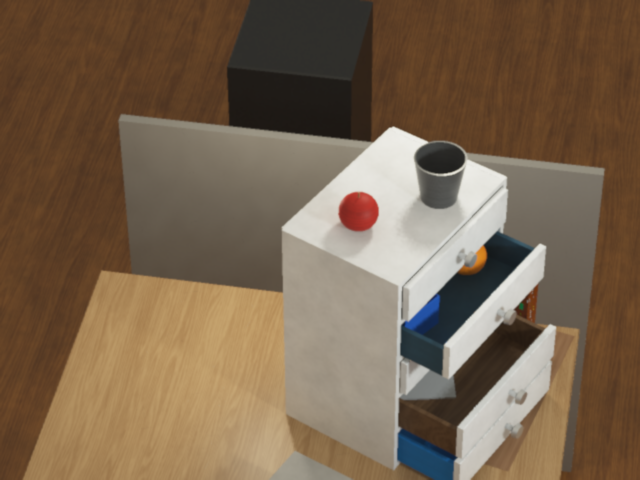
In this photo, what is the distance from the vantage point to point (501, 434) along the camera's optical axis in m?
3.75

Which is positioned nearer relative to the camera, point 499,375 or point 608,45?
point 499,375

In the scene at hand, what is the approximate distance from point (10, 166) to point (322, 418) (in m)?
1.81

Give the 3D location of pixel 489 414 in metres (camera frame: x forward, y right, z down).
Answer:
(3.654, 0.286, 0.295)

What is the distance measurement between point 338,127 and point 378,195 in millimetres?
1381

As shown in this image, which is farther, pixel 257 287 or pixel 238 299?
pixel 257 287

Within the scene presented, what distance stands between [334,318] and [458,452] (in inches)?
12.13

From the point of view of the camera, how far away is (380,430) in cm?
369.5

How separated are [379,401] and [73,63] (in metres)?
2.26

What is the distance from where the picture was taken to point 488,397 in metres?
3.63

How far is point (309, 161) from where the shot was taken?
414.3cm

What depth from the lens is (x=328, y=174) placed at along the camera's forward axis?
415.6 centimetres

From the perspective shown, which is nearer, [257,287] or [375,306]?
[375,306]

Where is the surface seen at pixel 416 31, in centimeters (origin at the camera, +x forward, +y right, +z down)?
(574.8, 25.7, -55.4)

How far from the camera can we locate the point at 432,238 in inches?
138.83

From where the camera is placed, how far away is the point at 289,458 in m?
3.65

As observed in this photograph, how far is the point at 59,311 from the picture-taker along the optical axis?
195.41 inches

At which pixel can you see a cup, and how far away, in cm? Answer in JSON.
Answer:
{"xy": [439, 173], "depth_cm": 360.9}
